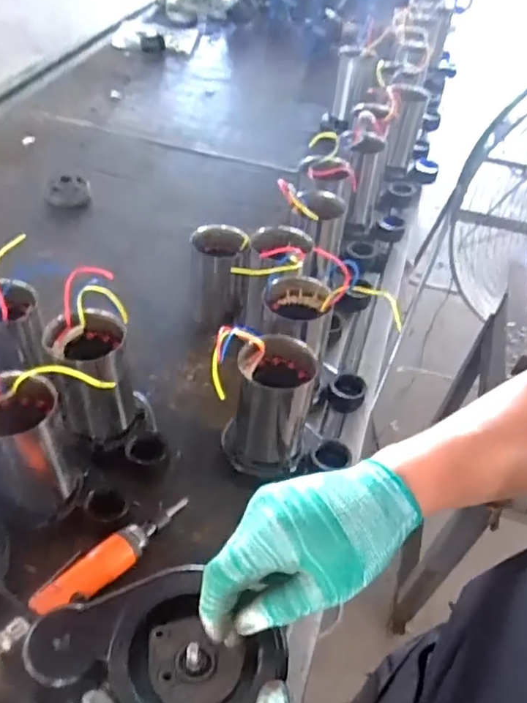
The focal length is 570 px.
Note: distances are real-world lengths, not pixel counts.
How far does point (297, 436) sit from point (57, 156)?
947 mm

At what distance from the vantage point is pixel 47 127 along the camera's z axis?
1377mm

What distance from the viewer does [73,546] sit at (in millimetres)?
649

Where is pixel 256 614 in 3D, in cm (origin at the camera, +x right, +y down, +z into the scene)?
(-0.5, 16.5, 33.1)

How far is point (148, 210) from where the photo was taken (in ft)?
3.93

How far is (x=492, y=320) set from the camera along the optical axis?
1.33 meters

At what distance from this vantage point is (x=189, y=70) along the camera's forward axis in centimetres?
174.4

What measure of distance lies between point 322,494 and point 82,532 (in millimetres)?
413

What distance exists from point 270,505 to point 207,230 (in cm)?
65.9

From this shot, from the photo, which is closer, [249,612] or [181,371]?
[249,612]

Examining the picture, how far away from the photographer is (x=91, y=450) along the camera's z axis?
690 mm

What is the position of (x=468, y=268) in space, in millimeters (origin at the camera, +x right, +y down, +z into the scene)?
(642, -240, 1863)

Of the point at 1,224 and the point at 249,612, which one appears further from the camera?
the point at 1,224

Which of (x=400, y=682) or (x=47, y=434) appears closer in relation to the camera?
(x=400, y=682)

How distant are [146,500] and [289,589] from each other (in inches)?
15.19

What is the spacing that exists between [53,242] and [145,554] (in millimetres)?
745

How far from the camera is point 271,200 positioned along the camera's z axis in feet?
4.00

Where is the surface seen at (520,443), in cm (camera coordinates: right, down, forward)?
(17.7, 6.6, 38.8)

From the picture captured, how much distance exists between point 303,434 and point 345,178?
0.46 metres

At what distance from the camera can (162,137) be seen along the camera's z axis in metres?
1.39

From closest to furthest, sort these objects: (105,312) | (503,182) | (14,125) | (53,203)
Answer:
(105,312), (53,203), (14,125), (503,182)

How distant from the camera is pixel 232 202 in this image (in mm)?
1212

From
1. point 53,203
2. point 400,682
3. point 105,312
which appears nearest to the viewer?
point 400,682
